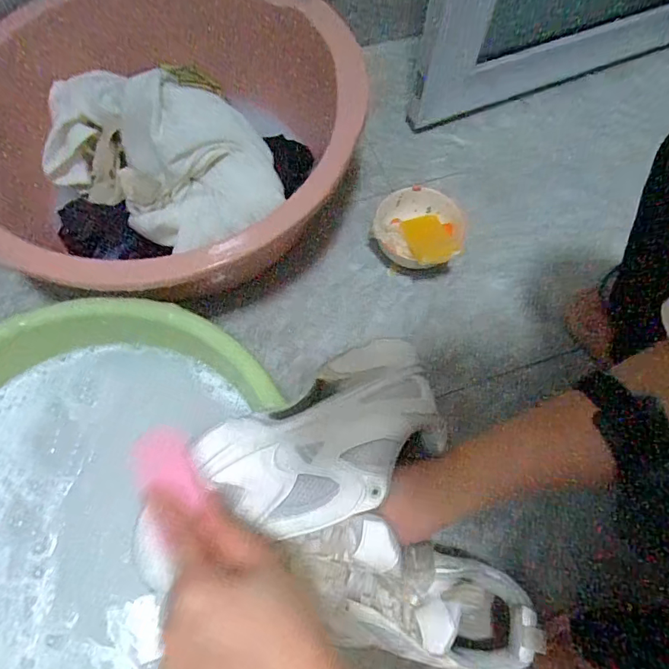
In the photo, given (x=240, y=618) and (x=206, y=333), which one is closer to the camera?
(x=240, y=618)

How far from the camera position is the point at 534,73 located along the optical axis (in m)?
0.67

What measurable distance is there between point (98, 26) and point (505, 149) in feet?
1.95

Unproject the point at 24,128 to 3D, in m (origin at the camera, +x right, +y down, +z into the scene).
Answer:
(-0.434, -0.288, 0.629)

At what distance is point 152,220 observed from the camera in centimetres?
50.1

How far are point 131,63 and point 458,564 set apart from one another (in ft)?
2.30

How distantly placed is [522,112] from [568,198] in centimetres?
15.8

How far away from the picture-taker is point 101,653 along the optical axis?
1.195 feet

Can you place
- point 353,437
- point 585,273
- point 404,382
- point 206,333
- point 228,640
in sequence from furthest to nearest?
point 585,273 → point 206,333 → point 404,382 → point 353,437 → point 228,640

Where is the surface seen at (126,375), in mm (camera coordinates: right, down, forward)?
(-213, 42, 460)

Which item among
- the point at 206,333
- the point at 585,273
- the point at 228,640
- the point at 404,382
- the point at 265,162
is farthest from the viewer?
the point at 585,273

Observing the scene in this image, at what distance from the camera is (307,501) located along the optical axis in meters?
0.30

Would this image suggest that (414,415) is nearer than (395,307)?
Yes

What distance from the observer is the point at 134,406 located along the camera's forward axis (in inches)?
17.73

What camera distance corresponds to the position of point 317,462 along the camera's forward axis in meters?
0.30

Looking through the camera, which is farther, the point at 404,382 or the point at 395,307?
the point at 395,307

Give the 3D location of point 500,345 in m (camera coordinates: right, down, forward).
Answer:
(0.206, 0.014, 0.557)

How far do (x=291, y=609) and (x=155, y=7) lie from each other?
2.000 ft

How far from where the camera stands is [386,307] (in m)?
0.58

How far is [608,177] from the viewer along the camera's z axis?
0.72 metres

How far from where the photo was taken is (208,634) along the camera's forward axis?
0.20 metres

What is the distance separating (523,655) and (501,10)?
63.1cm

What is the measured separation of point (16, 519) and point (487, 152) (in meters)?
0.75
